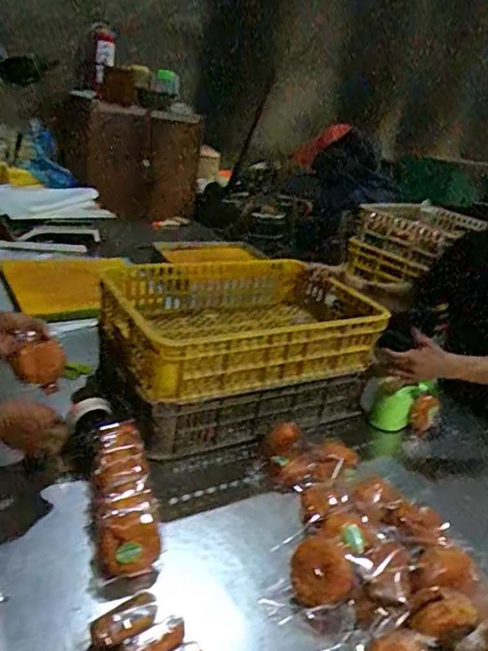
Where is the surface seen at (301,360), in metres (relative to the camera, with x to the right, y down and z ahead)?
(0.130, 0.080, 1.179)

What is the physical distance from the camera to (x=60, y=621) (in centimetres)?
75.8

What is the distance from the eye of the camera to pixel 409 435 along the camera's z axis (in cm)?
131.0

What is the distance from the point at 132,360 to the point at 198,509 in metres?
0.34

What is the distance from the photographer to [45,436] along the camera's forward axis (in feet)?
3.27

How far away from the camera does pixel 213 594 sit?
82.0cm

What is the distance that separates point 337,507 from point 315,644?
0.22 meters

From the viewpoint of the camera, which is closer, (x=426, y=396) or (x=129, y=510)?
(x=129, y=510)

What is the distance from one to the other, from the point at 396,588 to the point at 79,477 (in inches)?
23.82

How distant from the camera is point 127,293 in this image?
1.45 meters

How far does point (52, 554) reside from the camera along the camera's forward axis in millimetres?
876

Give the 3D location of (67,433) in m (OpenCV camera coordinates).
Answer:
(-0.347, 0.212, 1.021)

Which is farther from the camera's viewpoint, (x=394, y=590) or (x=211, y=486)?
(x=211, y=486)

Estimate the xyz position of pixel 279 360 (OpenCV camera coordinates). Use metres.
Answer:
(0.078, 0.078, 1.148)

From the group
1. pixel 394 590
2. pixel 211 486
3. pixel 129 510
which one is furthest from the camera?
pixel 211 486

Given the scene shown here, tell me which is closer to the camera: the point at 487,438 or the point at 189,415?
the point at 189,415

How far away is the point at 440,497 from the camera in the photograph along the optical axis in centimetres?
108.9

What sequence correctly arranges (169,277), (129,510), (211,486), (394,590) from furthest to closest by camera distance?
(169,277) → (211,486) → (129,510) → (394,590)

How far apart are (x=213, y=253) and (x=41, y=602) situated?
95.5cm

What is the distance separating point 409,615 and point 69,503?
60.7 cm

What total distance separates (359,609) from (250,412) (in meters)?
0.49

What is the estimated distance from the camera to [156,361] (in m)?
1.06

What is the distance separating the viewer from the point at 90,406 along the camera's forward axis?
1.07 m
